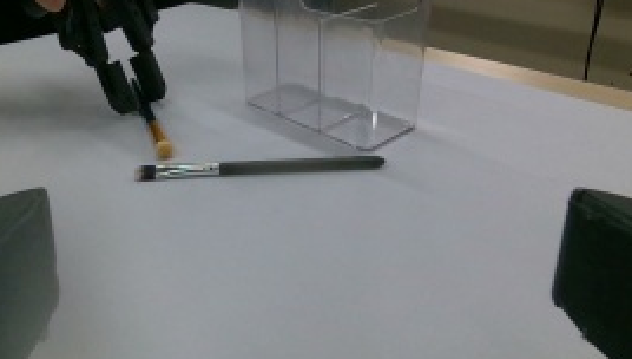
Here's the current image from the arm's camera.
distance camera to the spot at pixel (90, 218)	269 mm
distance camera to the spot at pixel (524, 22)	1491 mm
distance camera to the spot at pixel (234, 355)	195 mm
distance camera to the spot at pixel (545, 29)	1463 mm
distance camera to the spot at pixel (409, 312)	218 mm
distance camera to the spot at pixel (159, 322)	207 mm
